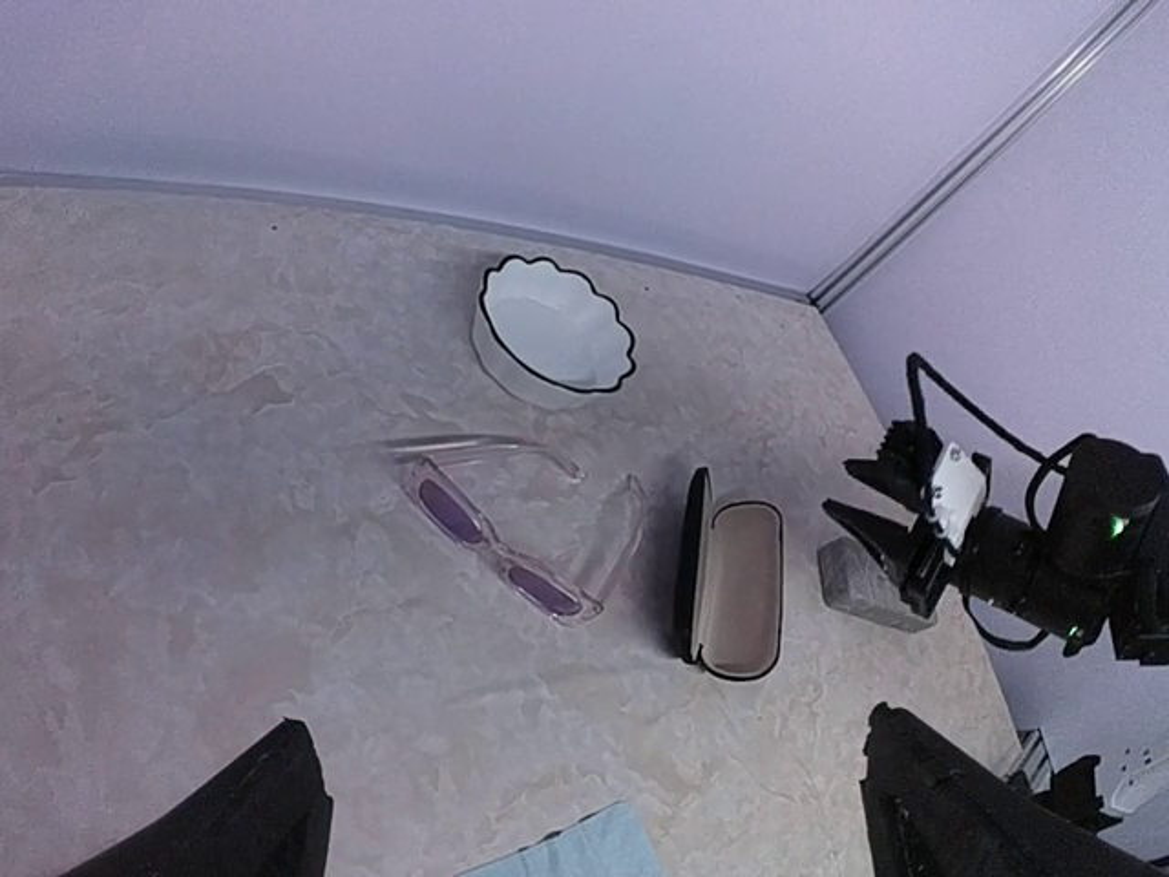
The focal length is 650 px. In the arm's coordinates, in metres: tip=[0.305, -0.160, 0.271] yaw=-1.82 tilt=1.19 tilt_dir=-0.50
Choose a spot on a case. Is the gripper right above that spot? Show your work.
Case: at (727, 598)
Spot straight below the gripper: (322, 815)
Offset right in the picture ≈ 0.278 m
Offset up in the picture ≈ 0.181 m
Picture right, in the arm's axes = (cos(yaw), sin(yaw)) = (cos(-1.82), sin(-1.82)) = (-0.247, -0.969)
Picture up, in the arm's axes = (-sin(yaw), cos(yaw)) = (0.969, -0.247)
Move = offset right × picture right + offset up × picture up = 0.278 × (-0.247, -0.969) + 0.181 × (0.969, -0.247) = (0.107, -0.314) m
New position = tip + move = (0.305, -0.160) + (0.107, -0.314) = (0.412, -0.474) m
Length of the move = √(0.107² + (-0.314)²) = 0.332 m
Lined up (within 0.02 m)? 0.332 ≥ 0.02, so no
